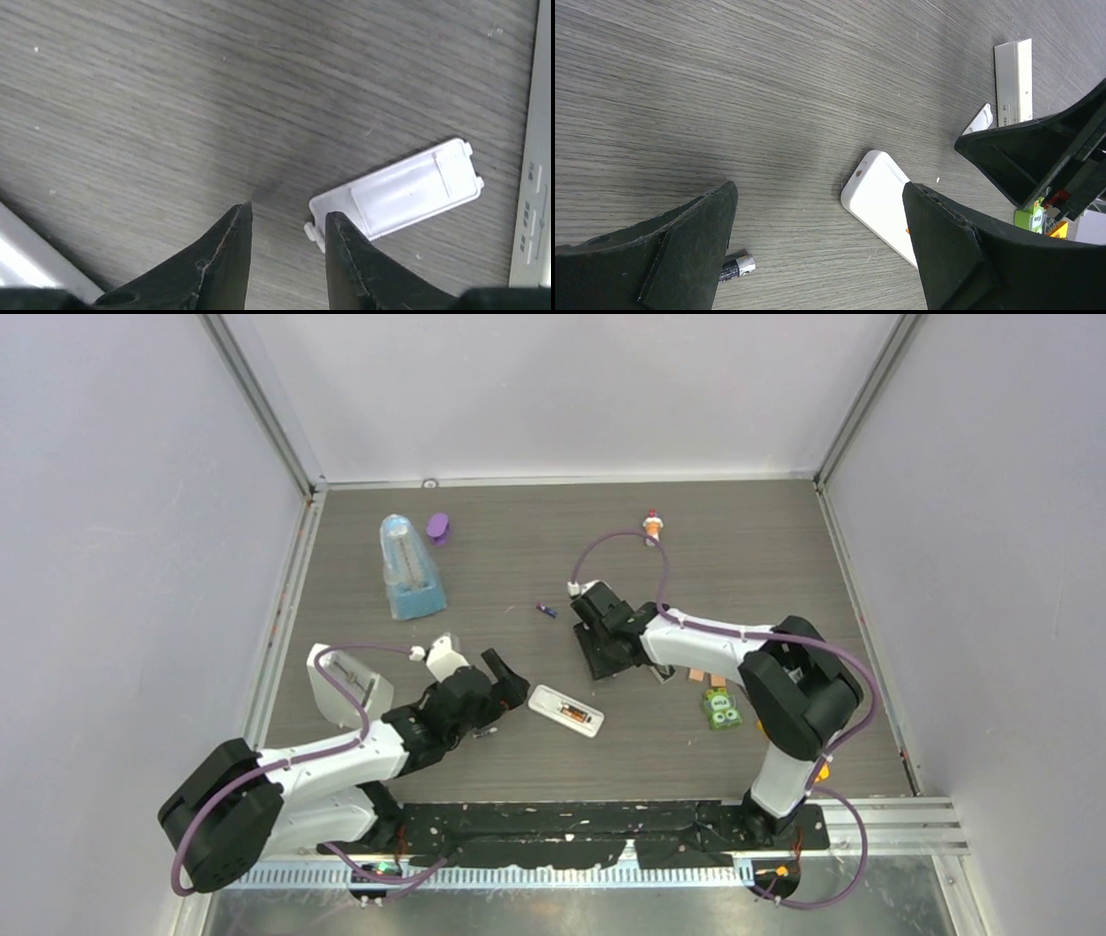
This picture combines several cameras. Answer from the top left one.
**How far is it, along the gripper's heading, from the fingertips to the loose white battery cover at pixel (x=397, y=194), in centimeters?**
Roughly 0.8 cm.

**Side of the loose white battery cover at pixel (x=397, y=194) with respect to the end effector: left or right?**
It's right for the loose white battery cover at pixel (x=397, y=194).

